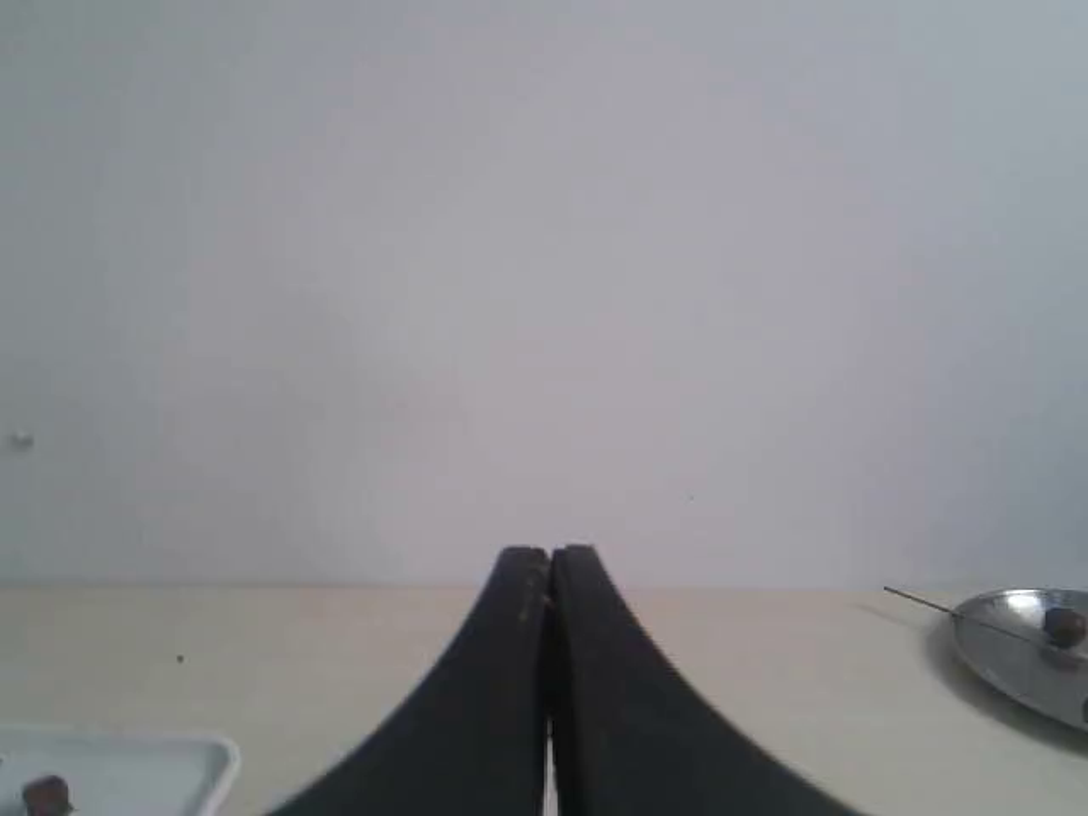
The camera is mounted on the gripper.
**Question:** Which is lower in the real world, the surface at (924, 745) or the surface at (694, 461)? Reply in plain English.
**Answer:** The one that's lower is the surface at (924, 745).

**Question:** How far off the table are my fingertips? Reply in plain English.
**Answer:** The fingertips are 260 mm off the table.

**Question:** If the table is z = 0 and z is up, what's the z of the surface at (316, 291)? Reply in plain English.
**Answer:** The surface at (316, 291) is 250 mm above the table.

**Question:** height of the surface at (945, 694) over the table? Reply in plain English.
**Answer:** Relative to the table, the height of the surface at (945, 694) is 0 mm.

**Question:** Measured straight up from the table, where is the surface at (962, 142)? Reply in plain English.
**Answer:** Relative to the table, the height of the surface at (962, 142) is 349 mm.

